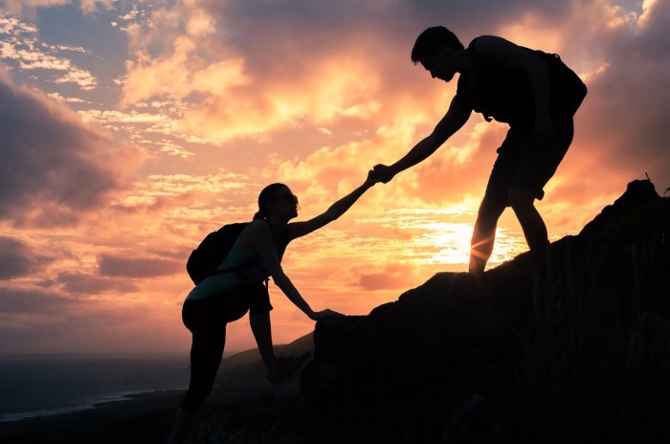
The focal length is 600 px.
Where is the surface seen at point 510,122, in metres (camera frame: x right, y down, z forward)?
(1.67, -0.94, 5.66)

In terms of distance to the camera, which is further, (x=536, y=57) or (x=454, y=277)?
(x=454, y=277)

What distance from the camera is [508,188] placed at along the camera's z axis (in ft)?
19.1

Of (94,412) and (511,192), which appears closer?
(511,192)

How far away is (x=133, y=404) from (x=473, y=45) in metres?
43.1

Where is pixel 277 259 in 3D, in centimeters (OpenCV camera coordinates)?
(-52, 34, 534)

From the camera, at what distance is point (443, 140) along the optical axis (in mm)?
6594

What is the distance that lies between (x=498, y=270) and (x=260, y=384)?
31221mm

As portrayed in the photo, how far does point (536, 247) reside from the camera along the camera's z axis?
18.7ft

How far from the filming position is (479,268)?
619 centimetres

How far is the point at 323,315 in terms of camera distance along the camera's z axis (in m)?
5.49

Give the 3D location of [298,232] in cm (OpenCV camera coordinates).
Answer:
(-38, 10, 612)

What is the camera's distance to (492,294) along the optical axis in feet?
19.6

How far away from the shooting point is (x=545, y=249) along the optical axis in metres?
5.73

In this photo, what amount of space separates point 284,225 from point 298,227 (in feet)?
1.28

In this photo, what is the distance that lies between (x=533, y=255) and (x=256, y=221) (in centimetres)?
285

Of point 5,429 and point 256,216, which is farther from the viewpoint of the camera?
point 5,429

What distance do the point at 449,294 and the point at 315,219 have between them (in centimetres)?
163

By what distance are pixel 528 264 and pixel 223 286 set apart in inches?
125

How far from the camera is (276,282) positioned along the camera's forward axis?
5305mm

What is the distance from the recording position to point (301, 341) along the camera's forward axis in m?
48.2

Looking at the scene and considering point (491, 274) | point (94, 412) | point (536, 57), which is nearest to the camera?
point (536, 57)

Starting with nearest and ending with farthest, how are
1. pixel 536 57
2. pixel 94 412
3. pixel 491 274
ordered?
pixel 536 57 < pixel 491 274 < pixel 94 412
